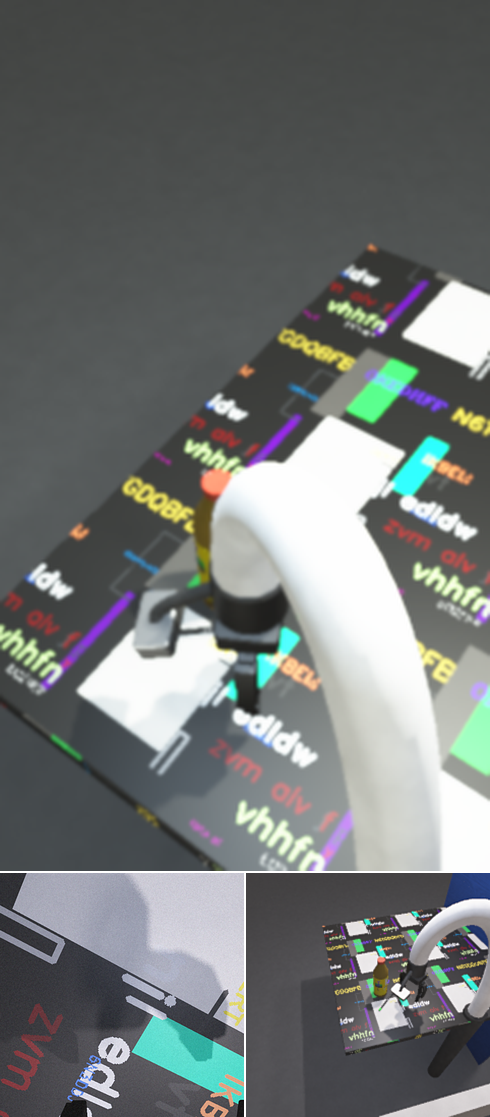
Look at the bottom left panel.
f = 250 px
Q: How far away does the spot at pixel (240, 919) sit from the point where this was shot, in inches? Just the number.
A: 4.8
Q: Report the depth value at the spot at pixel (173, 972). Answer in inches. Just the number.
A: 5.2
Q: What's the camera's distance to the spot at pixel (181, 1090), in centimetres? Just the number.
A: 15.0
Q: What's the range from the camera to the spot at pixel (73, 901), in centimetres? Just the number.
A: 12.4
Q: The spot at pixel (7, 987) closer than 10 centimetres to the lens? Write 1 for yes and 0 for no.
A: 0
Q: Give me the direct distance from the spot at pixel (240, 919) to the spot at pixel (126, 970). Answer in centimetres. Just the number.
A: 6.3
